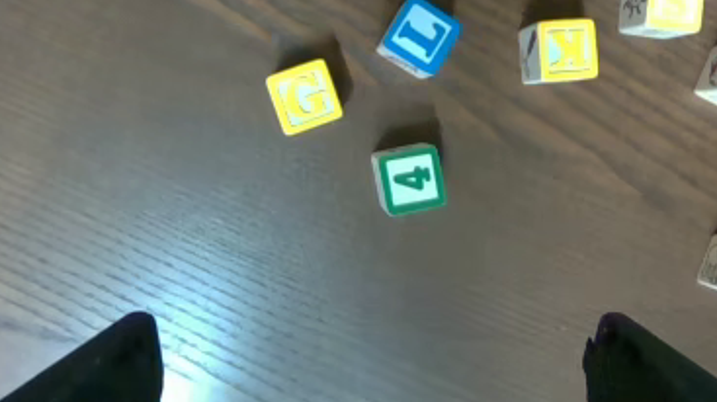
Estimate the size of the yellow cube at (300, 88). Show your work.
Physical size: about 3.0 cm
Opposite edges: (293, 67), (314, 125)
Apparent size = sqrt((314 - 293)^2 + (125 - 67)^2) = 62 px
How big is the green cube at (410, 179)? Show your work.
Physical size: about 3.3 cm
Opposite edges: (376, 186), (441, 173)
Apparent size = sqrt((441 - 376)^2 + (186 - 173)^2) = 66 px
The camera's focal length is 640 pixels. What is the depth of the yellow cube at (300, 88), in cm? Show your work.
Distance from the camera = focal length * physical size / apparent size = 640 * 3.0 / 62 = 31.0 cm
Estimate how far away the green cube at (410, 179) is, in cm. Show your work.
Distance from the camera = focal length * physical size / apparent size = 640 * 3.3 / 66 = 32.0 cm
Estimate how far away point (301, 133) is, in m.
0.338
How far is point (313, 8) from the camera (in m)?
0.338
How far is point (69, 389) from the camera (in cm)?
7.0
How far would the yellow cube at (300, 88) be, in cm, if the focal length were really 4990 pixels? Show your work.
Distance from the camera = focal length * physical size / apparent size = 4990 * 3.0 / 62 = 241.5 cm
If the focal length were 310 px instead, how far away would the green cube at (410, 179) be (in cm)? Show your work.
Distance from the camera = focal length * physical size / apparent size = 310 * 3.3 / 66 = 15.5 cm
